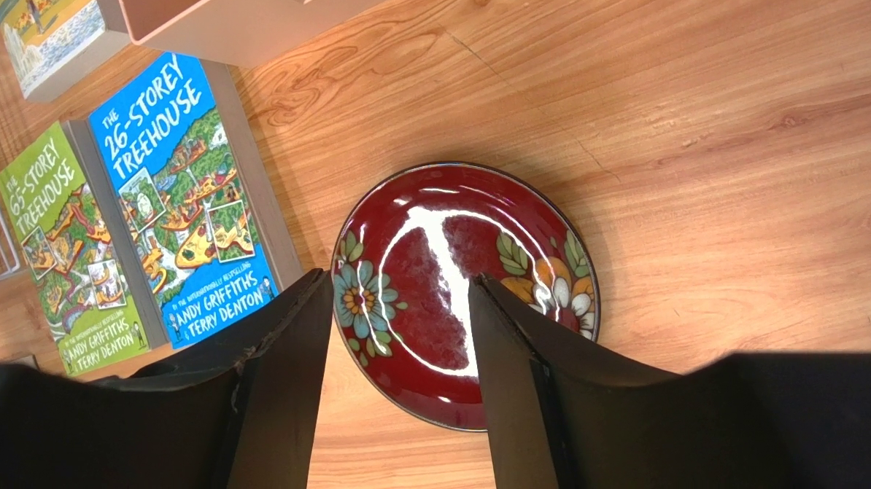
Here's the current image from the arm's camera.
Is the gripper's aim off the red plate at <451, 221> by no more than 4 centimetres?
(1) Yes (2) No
(2) No
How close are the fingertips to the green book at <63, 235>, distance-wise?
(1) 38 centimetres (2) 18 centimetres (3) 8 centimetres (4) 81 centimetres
(1) 38 centimetres
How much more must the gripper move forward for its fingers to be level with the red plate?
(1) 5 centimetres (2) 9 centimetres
(2) 9 centimetres
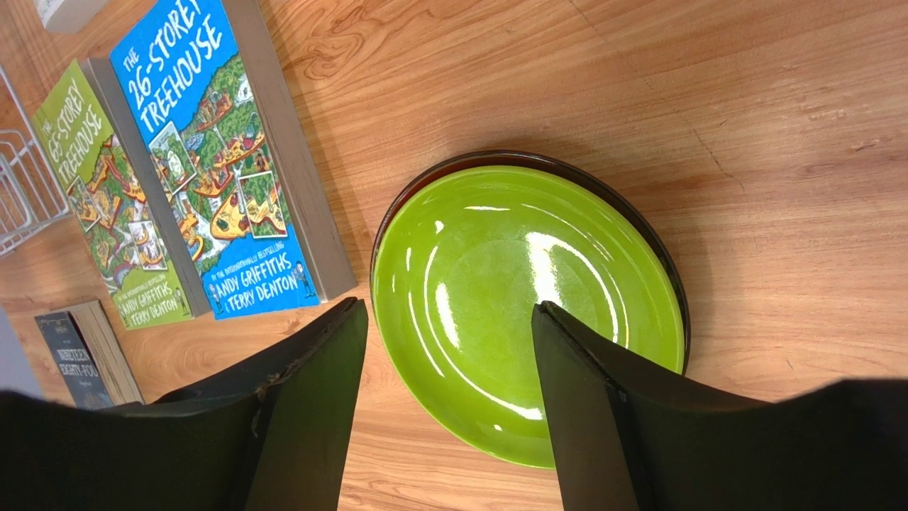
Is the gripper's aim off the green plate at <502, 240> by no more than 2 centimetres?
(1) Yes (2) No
(2) No
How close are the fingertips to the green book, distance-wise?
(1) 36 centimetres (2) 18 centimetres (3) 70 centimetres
(1) 36 centimetres
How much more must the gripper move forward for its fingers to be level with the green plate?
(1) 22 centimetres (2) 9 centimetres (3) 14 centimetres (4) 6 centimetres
(4) 6 centimetres
